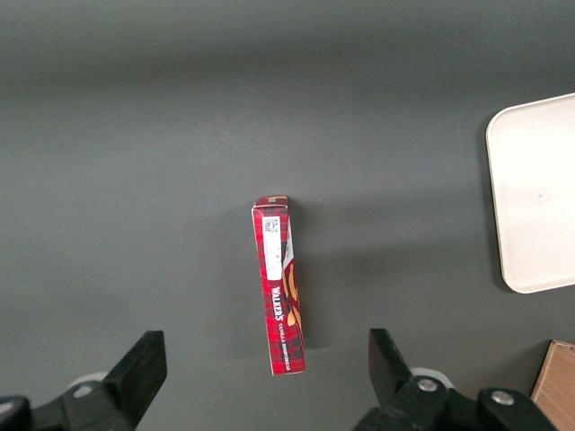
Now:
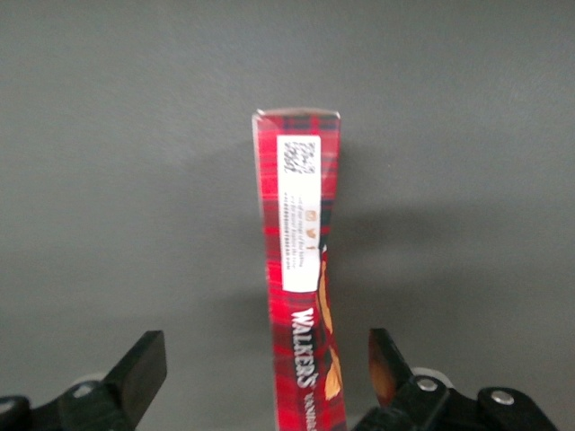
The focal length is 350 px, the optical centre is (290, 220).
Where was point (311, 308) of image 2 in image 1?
[278, 286]
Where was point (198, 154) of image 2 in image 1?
[223, 210]
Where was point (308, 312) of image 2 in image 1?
[277, 288]
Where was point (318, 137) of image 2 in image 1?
[278, 217]
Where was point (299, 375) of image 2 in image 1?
[276, 315]
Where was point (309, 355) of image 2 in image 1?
[279, 306]
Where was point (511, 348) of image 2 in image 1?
[399, 307]
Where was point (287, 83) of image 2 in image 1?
[268, 171]
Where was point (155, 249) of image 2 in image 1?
[201, 260]
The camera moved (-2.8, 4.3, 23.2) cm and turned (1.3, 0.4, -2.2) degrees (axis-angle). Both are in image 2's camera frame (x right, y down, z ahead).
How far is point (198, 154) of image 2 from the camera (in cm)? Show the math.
In image 1: (223, 210)
Lens distortion: small
With the camera's turn undone = (223, 210) rotated by (-1.3, -0.4, 2.2) degrees = (221, 215)
Shift in y = 215 - 154 = 61 px
Pixels from centre = 215 - 220 = -5 px
Depth = (focal length × move down - pixels from centre × move ahead) / shift = (350 × 4.3 - (-5) × 23.2) / 61 = (1505 - (-116)) / 61 = 1621 / 61 = 26.6 cm
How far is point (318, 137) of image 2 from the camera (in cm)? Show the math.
In image 1: (278, 217)
Lens distortion: small
With the camera's turn undone = (278, 217) rotated by (-1.3, -0.4, 2.2) degrees = (276, 224)
Shift in y = 224 - 137 = 87 px
Pixels from centre = 224 - 220 = 4 px
Depth = (focal length × move down - pixels from centre × move ahead) / shift = (350 × 4.3 - 4 × 23.2) / 87 = (1505 - 92.8) / 87 = 1412.2 / 87 = 16.2 cm
